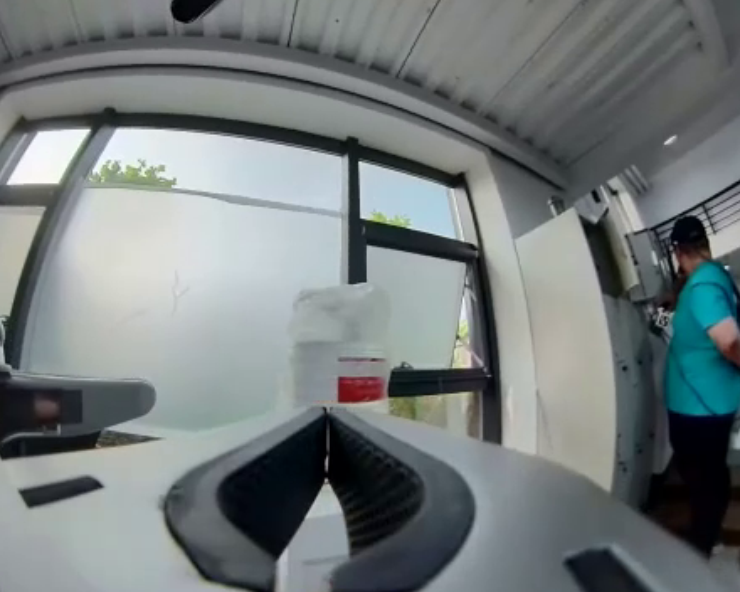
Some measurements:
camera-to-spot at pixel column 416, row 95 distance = 1.38m
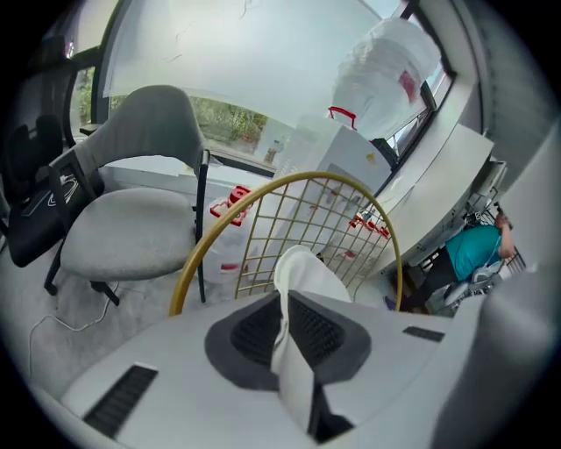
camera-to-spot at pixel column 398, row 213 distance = 1.08m
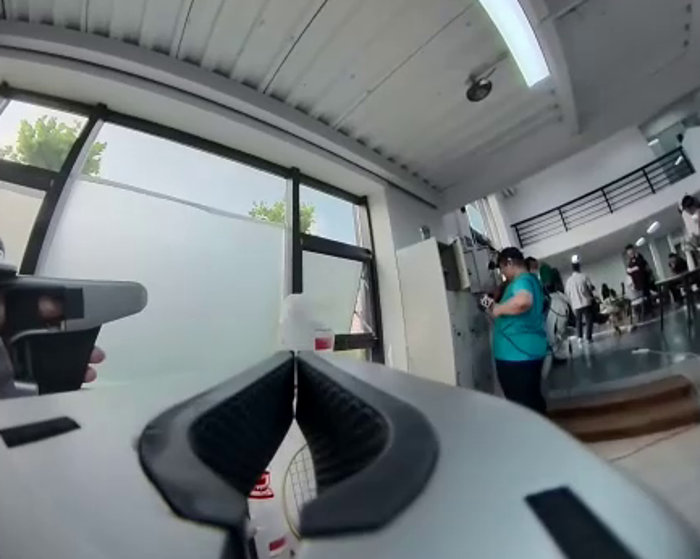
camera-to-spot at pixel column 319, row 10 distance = 0.93m
